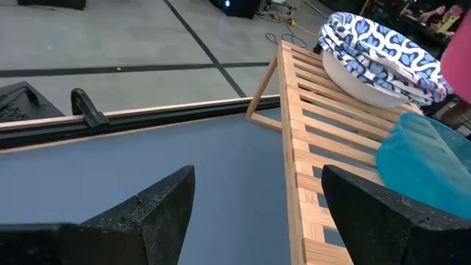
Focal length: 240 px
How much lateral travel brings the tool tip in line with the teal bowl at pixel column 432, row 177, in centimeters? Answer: right 14.6
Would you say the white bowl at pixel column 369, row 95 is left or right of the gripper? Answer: right
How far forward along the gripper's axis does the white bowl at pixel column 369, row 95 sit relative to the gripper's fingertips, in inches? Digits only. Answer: 8.5
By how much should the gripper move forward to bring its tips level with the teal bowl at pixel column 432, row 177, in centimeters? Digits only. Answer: 7.0
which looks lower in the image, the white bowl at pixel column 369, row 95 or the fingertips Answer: the fingertips
